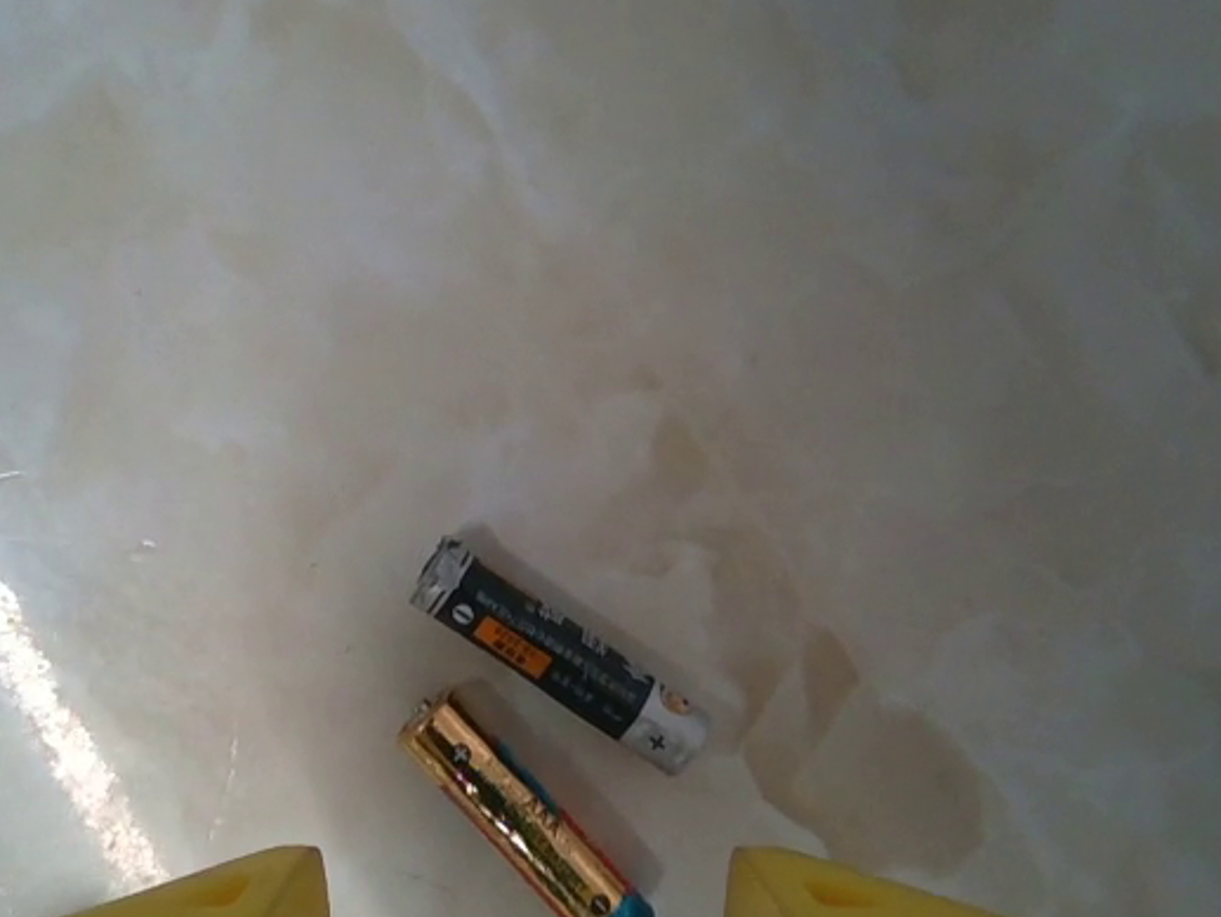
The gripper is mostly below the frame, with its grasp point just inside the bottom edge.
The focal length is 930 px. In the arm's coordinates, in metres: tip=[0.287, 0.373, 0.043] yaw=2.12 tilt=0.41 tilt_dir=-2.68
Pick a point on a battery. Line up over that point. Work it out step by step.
Battery: at (562, 658)
Spot straight below the gripper: (515, 791)
Error right in the picture ≈ 0.005 m
Error up in the picture ≈ 0.018 m
Picture right, in the arm's axes = (cos(yaw), sin(yaw)) = (cos(2.12), sin(2.12)) = (-0.522, 0.853)
Picture up, in the arm's axes = (-sin(yaw), cos(yaw)) = (-0.853, -0.522)
Move = error right × picture right + error up × picture up = 0.005 × (-0.522, 0.853) + 0.018 × (-0.853, -0.522) = (-0.018, -0.005) m
Target = tip + move = (0.287, 0.373) + (-0.018, -0.005) = (0.269, 0.368) m
Distance to move = √((-0.018)² + (-0.005)²) = 0.019 m
Lined up to begin with (within 0.02 m)? 0.019 < 0.02, so yes
